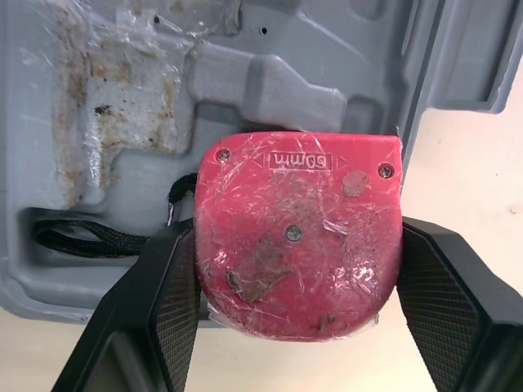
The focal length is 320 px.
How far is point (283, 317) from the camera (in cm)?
8.3
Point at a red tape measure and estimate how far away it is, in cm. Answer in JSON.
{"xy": [299, 242], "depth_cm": 8.5}
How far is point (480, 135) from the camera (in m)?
0.138
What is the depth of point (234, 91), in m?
0.099
